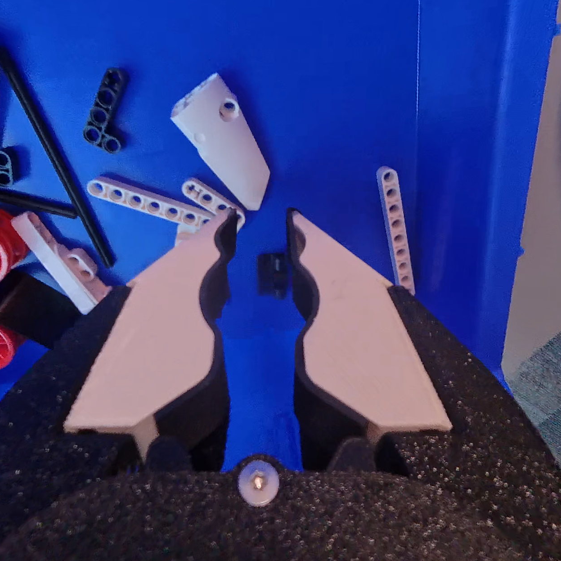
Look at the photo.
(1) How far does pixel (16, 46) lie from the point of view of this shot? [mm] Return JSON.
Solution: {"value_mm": 126}
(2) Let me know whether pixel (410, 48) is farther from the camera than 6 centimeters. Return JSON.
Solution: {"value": true}
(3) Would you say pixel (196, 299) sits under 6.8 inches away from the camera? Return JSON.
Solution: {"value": true}
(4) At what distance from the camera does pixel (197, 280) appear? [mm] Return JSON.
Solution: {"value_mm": 97}
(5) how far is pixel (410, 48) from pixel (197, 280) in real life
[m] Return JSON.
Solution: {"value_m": 0.13}
